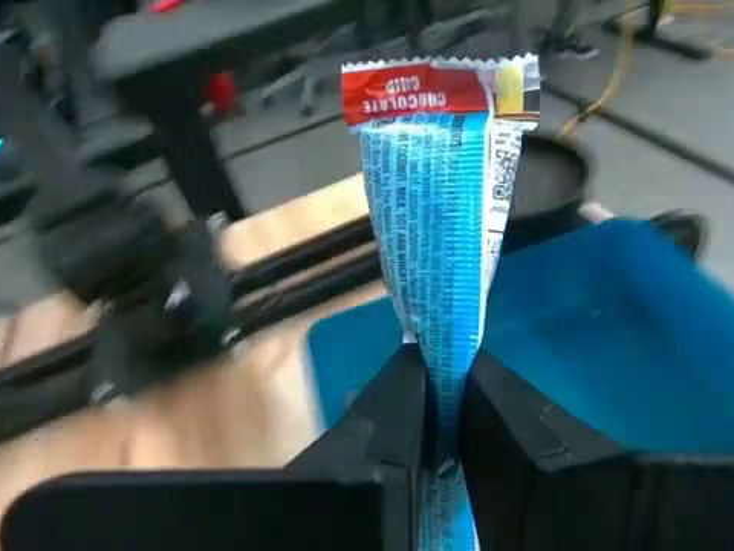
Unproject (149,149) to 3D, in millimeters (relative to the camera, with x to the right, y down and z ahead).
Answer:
(-327, -190, 759)

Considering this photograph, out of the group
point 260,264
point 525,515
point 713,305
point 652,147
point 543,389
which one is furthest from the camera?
point 652,147

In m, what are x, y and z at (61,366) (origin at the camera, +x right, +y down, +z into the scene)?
(-0.272, 0.081, 0.451)

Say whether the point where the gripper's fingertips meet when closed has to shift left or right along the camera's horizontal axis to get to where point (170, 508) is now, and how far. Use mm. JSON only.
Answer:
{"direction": "left", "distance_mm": 29}

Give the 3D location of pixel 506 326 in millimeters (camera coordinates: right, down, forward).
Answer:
(109, 40, 381)

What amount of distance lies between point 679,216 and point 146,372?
0.451 meters

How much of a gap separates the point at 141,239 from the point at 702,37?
10.590 feet

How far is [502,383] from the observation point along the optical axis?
0.081 m

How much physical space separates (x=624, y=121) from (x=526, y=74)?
243.5 centimetres

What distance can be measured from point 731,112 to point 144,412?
2502mm

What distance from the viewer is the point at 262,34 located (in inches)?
29.48

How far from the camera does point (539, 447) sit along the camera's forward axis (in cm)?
6.0

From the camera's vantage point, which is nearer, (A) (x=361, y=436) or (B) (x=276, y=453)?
(A) (x=361, y=436)

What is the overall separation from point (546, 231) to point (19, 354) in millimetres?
506

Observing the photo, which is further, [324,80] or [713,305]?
[324,80]

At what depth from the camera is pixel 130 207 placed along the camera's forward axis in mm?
361

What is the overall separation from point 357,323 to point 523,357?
0.127 m

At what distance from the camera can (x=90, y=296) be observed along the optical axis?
0.359m

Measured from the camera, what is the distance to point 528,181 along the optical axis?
0.371m

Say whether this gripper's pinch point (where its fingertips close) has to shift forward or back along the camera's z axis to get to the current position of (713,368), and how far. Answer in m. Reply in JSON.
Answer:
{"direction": "forward", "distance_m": 0.201}

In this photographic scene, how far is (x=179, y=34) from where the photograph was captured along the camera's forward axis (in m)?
0.752

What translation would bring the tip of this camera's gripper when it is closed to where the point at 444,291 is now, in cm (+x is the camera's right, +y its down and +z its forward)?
(-0.1, -1.6, -1.7)

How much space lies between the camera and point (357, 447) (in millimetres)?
62

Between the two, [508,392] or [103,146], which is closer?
[508,392]

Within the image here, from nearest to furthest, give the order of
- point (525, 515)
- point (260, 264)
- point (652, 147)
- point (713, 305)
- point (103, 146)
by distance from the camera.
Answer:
1. point (525, 515)
2. point (713, 305)
3. point (260, 264)
4. point (103, 146)
5. point (652, 147)

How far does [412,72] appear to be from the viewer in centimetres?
9.0

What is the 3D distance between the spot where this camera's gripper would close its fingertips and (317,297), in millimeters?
350
